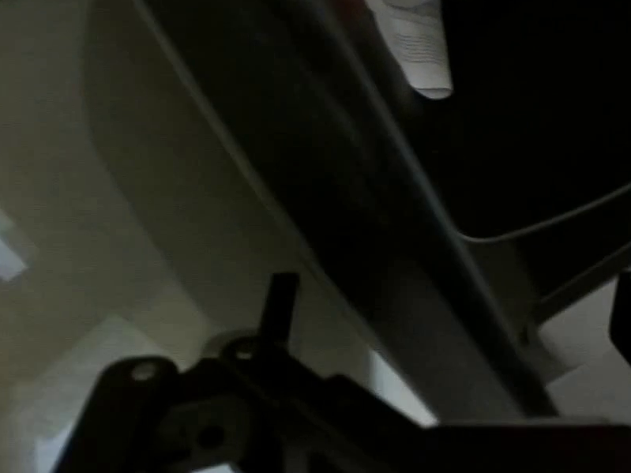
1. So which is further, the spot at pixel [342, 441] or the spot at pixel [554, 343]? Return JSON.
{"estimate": "spot at pixel [554, 343]"}
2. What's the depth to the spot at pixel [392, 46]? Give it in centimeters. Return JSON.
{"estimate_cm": 66.7}
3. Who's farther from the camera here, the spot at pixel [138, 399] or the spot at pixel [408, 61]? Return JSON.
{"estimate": "spot at pixel [408, 61]"}
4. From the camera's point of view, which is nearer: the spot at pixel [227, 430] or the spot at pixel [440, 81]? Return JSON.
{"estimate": "spot at pixel [227, 430]"}
